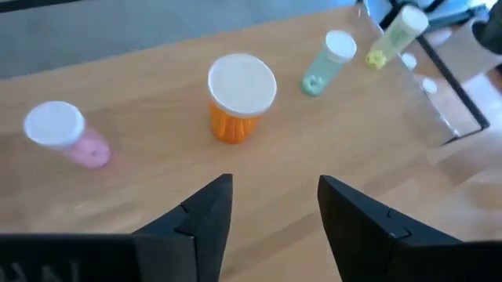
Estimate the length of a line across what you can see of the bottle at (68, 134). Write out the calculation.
Physical size ≈ 2.6 cm
Edge pixels: (60, 152), (80, 112)
Size in the image = √((80 − 60)² + (152 − 112)²) = 45 px
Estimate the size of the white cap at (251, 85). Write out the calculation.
Physical size ≈ 4.5 cm
Edge pixels: (209, 85), (276, 85)
Size in the image = 276 − 209 = 67 px
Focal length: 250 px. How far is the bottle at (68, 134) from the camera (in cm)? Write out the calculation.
Depth = focal length × physical size / size in the image = 250 × 2.6 / 45 = 14.4 cm
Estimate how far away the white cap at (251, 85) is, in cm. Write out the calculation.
Depth = focal length × physical size / size in the image = 250 × 4.5 / 67 = 16.8 cm
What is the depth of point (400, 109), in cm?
27.2
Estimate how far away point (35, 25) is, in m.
1.250
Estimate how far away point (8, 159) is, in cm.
18.5
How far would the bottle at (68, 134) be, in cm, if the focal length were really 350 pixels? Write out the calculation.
Depth = focal length × physical size / size in the image = 350 × 2.6 / 45 = 20.2 cm
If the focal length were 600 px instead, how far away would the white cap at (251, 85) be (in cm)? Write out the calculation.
Depth = focal length × physical size / size in the image = 600 × 4.5 / 67 = 40.3 cm
